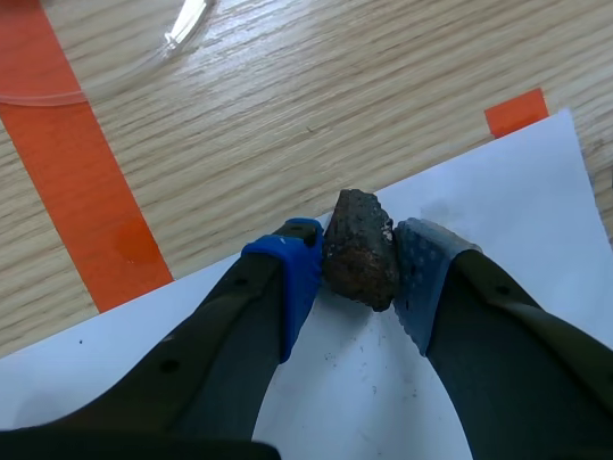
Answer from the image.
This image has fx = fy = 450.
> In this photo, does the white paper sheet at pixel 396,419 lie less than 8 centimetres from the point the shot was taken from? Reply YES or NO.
NO.
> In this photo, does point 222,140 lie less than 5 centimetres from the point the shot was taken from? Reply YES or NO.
NO.
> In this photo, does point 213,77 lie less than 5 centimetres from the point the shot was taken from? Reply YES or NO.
NO.
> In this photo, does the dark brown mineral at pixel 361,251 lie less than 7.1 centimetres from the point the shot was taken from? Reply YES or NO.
NO.
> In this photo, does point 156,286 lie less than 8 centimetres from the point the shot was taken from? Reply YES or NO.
NO.
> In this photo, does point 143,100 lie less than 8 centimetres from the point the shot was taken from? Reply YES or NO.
NO.
